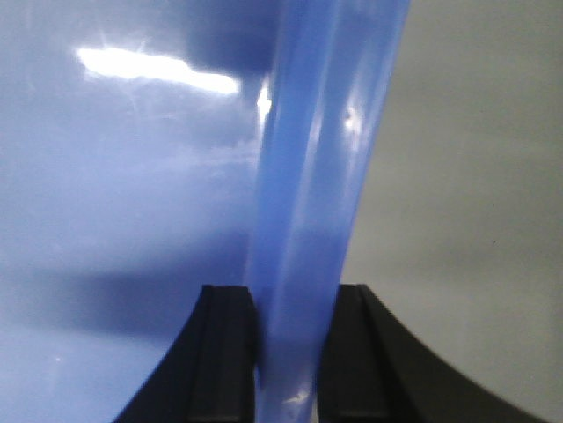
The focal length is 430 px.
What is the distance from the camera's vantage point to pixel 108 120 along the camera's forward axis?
0.14 metres

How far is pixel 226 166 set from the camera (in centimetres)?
14.4

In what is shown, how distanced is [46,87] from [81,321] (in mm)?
80

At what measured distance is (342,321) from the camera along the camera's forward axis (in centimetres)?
9.2

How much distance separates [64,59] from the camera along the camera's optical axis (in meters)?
0.13

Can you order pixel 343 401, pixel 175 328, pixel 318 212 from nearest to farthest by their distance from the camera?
pixel 343 401 → pixel 318 212 → pixel 175 328

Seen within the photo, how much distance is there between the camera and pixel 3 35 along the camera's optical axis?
5.11 inches

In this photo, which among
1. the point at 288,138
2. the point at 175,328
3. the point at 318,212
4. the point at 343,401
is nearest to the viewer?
the point at 343,401

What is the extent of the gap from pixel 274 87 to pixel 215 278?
7.0 cm

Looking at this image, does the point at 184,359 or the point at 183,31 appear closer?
the point at 184,359

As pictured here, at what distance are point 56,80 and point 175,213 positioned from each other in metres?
0.05

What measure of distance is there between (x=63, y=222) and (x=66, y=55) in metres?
0.05

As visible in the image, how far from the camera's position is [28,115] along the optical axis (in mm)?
133

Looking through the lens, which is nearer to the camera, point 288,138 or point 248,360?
point 248,360

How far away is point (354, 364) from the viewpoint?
0.08 m

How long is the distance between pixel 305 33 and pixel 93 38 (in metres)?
0.06

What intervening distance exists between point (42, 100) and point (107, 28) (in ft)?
0.10

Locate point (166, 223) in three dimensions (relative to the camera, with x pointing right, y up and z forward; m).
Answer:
(-0.039, -0.009, 0.148)

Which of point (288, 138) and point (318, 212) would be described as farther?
point (288, 138)

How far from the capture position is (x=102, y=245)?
0.15 m

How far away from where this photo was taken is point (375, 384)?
7.7 cm

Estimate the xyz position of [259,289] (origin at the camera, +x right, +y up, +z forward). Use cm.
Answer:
(-0.6, -2.5, 11.7)

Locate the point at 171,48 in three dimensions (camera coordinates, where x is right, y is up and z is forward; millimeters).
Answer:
(-33, 45, 134)
